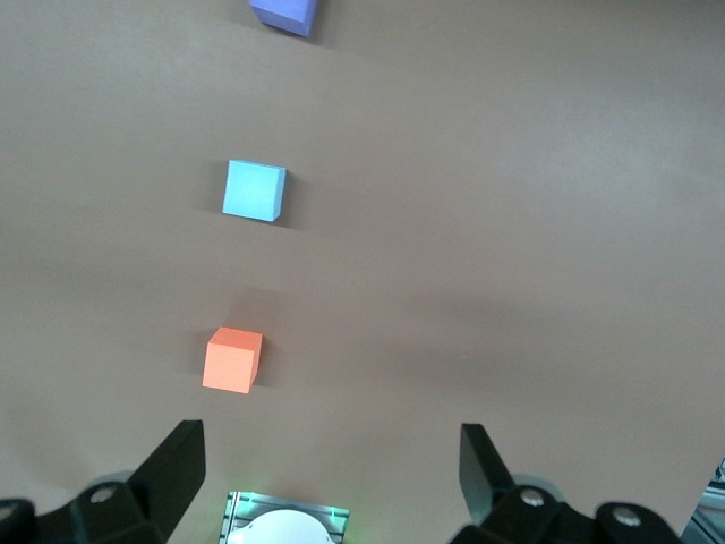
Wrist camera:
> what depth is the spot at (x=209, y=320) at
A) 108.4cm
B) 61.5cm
B)
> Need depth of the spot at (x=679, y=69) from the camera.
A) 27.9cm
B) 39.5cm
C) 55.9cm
C)
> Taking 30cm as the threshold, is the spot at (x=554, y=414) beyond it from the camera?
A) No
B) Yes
B)
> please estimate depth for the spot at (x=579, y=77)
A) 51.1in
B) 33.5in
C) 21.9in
C)
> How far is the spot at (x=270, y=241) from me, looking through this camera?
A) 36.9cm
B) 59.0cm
B)
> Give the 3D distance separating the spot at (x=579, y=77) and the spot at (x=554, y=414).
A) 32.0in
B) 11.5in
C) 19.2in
C)
